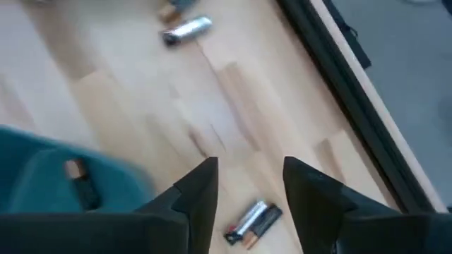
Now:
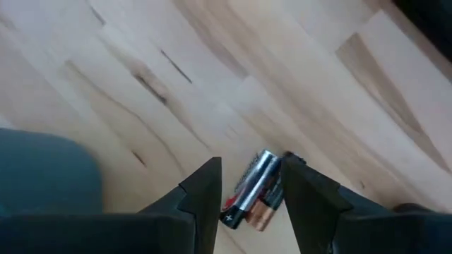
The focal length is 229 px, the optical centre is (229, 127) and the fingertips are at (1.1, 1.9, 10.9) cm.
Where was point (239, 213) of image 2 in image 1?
[237, 236]
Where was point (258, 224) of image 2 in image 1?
[247, 245]
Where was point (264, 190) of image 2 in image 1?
[254, 225]
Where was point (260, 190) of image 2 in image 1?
[252, 225]
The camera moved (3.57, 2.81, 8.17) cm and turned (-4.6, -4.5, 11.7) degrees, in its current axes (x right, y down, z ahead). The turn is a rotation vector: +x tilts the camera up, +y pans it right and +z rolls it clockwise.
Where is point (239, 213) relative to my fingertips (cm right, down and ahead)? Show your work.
Match in image 1: (237, 236)
Lens distortion: small
With the camera's turn undone = (237, 236) rotated by (4.6, 4.5, -11.7) degrees = (274, 210)
Parallax in x = 274 − 239 = 35 px
Pixels from centre = 274 − 229 = 45 px
Depth = (focal length × move right − pixels from centre × move ahead) / parallax = (229 × 3.57 − 45 × 8.17) / 35 = (817.53 − 367.65) / 35 = 449.88 / 35 = 12.9 cm
Right of the camera = (x − centre x) × depth / focal length = (239 − 229) × 12.9 / 229 = 0.6 cm
Down from the camera = (y − centre y) × depth / focal length = (213 − 127) × 12.9 / 229 = 4.8 cm
Offset = (right, down, depth) − fingertips = (0.6, 4.8, 12.9) − (1.1, 1.9, 10.9) = (-0.5, 2.9, 2.0) cm
If I closed now, would that point be between the fingertips? no
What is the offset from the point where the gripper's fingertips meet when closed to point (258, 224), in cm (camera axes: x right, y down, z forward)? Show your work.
Match in image 1: (247, 245)
Lens distortion: small
With the camera's turn undone = (247, 245) rotated by (4.6, 4.5, -11.7) degrees = (285, 216)
Parallax in x = 285 − 258 = 27 px
Pixels from centre = 285 − 229 = 56 px
Depth = (focal length × move right − pixels from centre × move ahead) / parallax = (229 × 3.57 − 56 × 8.17) / 27 = (817.53 − 457.52) / 27 = 360.01 / 27 = 13.3 cm
Right of the camera = (x − centre x) × depth / focal length = (258 − 229) × 13.3 / 229 = 1.7 cm
Down from the camera = (y − centre y) × depth / focal length = (224 − 127) × 13.3 / 229 = 5.6 cm
Offset = (right, down, depth) − fingertips = (1.7, 5.6, 13.3) − (1.1, 1.9, 10.9) = (0.6, 3.7, 2.4) cm
If I closed now, would that point be between the fingertips? no
